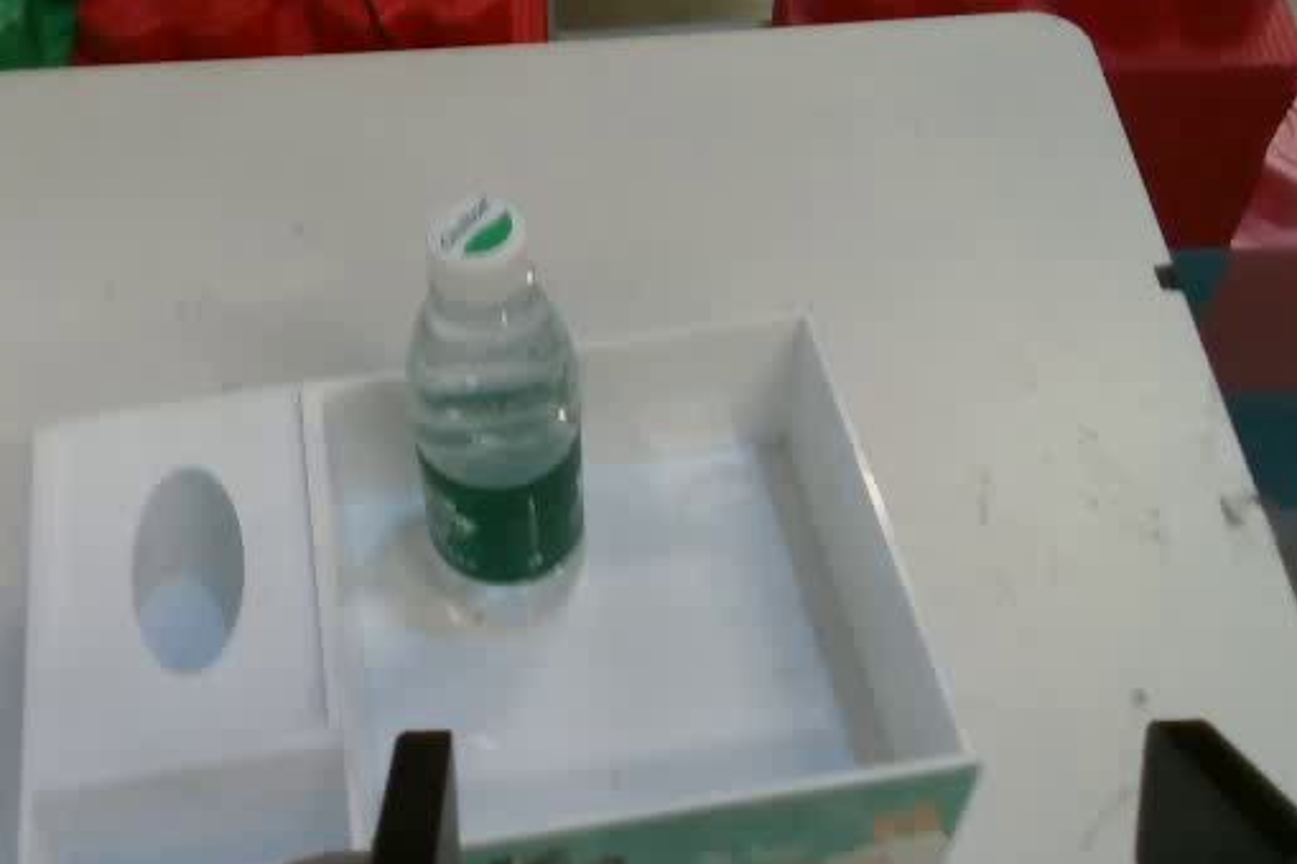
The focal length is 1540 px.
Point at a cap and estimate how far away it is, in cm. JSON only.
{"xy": [475, 243], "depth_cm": 46.6}
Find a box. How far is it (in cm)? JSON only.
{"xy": [719, 722], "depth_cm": 57.8}
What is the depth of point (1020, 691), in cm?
58.0
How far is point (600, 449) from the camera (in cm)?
64.1
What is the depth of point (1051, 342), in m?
0.68
